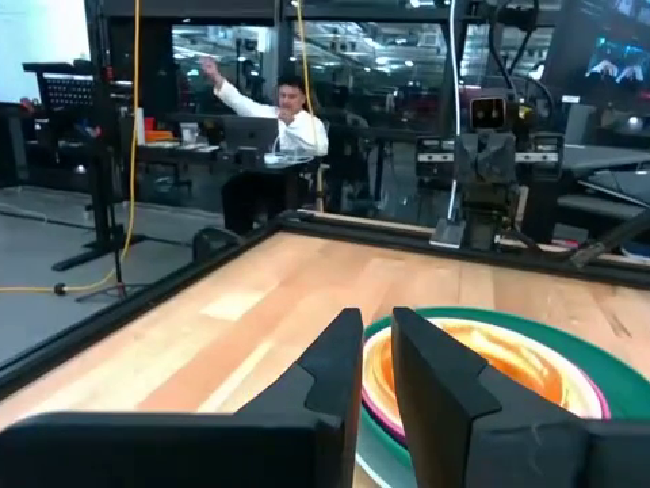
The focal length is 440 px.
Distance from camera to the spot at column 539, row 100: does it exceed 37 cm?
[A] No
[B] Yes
[B] Yes
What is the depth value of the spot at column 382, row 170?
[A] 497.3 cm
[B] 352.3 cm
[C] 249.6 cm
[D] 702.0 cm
[B] 352.3 cm
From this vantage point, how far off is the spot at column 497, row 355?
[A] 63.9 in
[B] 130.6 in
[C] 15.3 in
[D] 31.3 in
[C] 15.3 in
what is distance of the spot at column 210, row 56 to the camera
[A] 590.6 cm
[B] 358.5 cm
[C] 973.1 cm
[B] 358.5 cm
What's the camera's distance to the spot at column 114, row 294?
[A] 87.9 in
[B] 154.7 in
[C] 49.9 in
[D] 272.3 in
[A] 87.9 in
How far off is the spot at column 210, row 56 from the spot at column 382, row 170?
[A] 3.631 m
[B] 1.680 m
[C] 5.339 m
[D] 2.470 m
[B] 1.680 m
